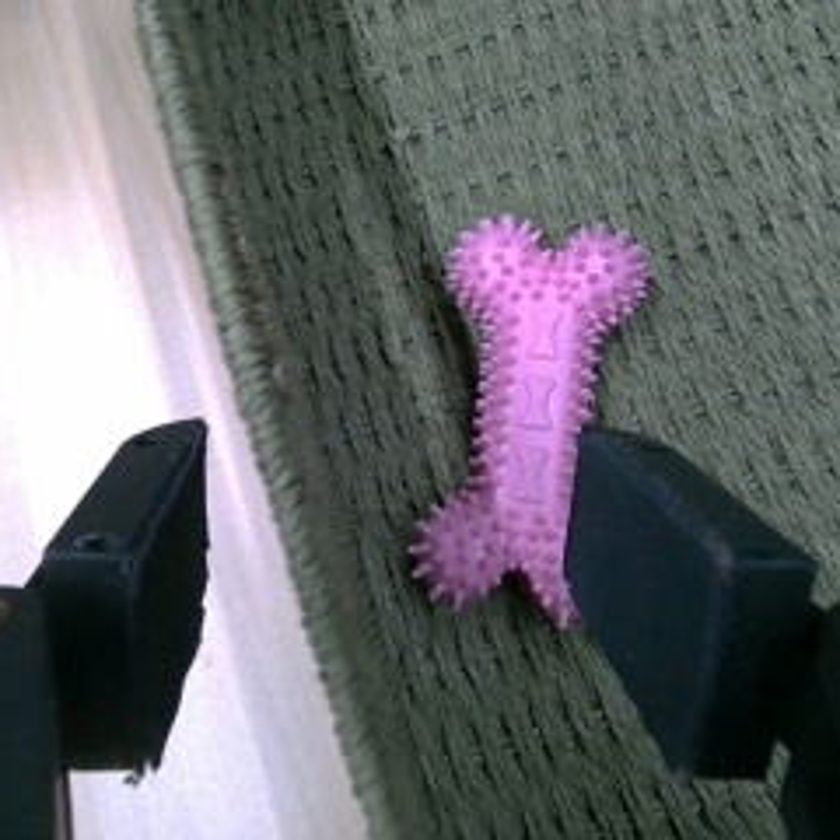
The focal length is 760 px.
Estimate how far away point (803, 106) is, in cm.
25.1
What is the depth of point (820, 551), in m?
0.22
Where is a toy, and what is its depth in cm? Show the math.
Location: (540, 411)
Endpoints: (483, 594), (551, 251)
Size in the image = √((551 - 483)² + (594 - 251)²) = 350 px
Real size ≈ 10.1 cm
Distance from the camera = focal length · real size / size in the image = 760 · 10.1 / 350 = 21.9 cm
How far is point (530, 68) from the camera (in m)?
0.27
